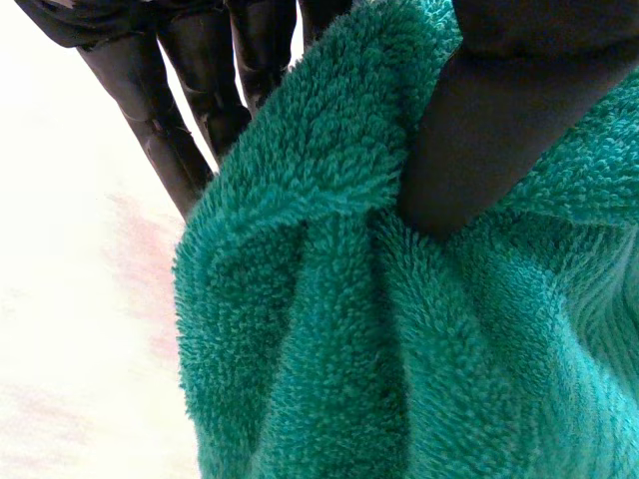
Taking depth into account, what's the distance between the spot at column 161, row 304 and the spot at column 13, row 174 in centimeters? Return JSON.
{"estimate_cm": 26}
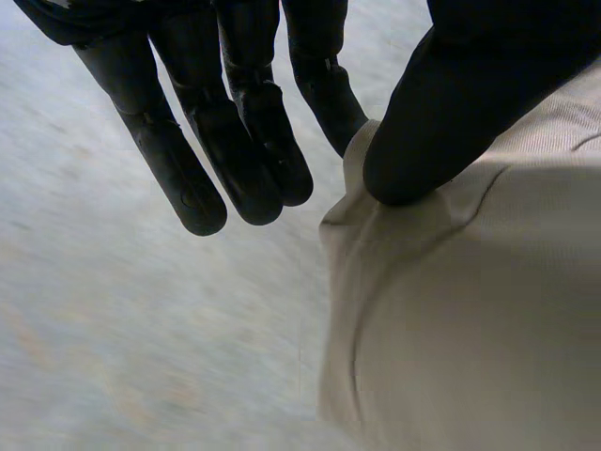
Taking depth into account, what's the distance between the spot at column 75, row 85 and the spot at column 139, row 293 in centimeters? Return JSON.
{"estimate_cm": 38}
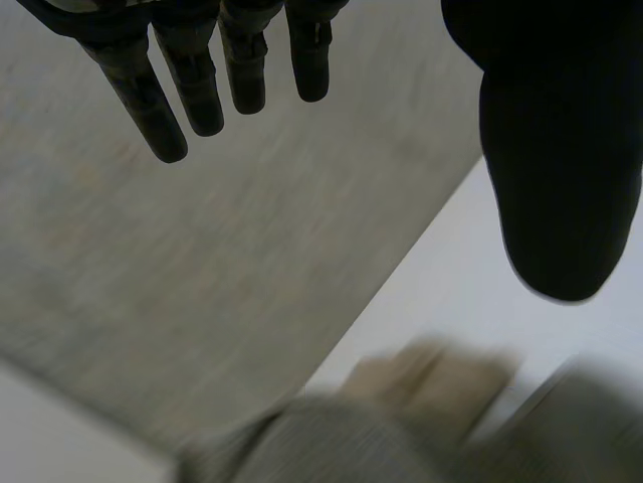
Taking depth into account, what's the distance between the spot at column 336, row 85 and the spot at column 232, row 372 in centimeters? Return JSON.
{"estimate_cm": 46}
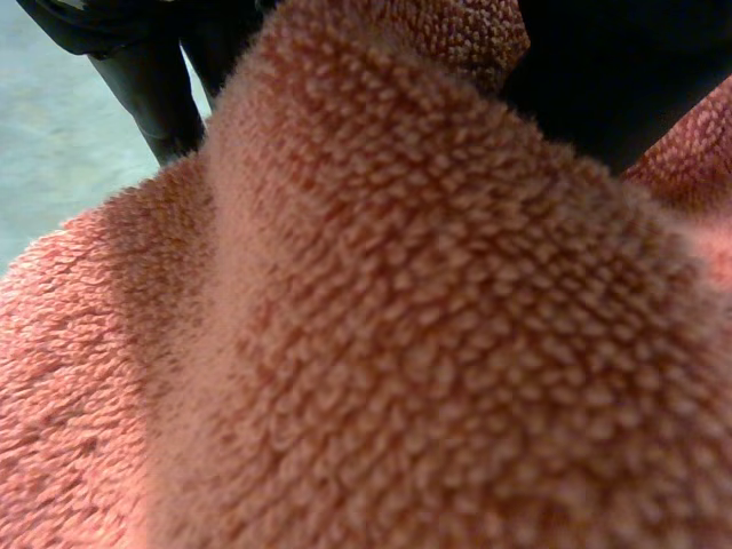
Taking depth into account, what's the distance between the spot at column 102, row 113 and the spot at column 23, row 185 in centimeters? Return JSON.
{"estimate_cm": 16}
